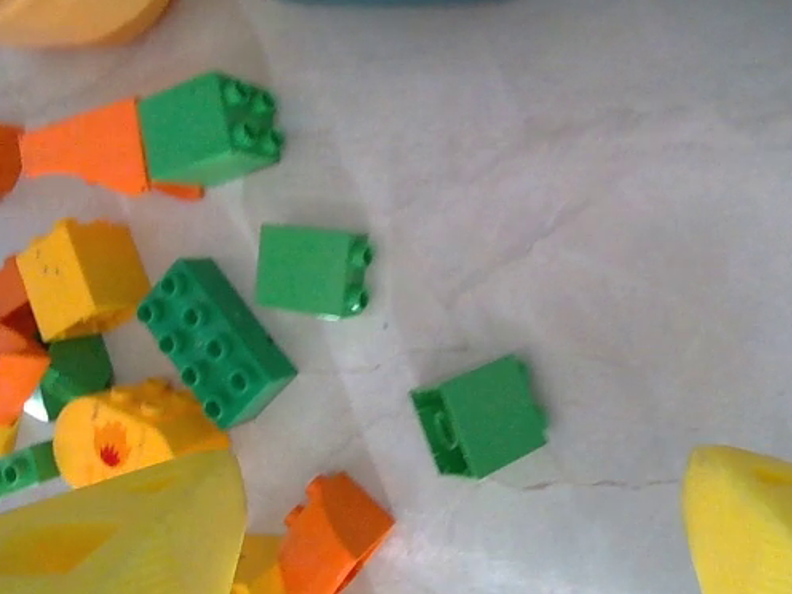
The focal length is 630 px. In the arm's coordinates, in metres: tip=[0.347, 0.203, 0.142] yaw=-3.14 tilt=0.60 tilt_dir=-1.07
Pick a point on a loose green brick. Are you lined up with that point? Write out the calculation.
Loose green brick: at (483, 414)
Going straight down, the gripper lands at: (574, 368)
Error right in the image ≈ -0.026 m
Error up in the image ≈ -0.012 m
Image right, in the arm's axes = (cos(yaw), sin(yaw)) = (cos(-3.14), sin(-3.14)) = (-1.000, -0.002)
Image up, in the arm's axes = (-sin(yaw), cos(yaw)) = (0.002, -1.000)
Move = error right × image right + error up × image up = -0.026 × (-1.000, -0.002) + (-0.012) × (0.002, -1.000) = (0.026, 0.012) m
New position = tip + move = (0.347, 0.203) + (0.026, 0.012) = (0.373, 0.215) m
Distance to move = √(0.026² + 0.012²) = 0.029 m
Lined up (within 0.02 m)? 0.029 ≥ 0.02, so no
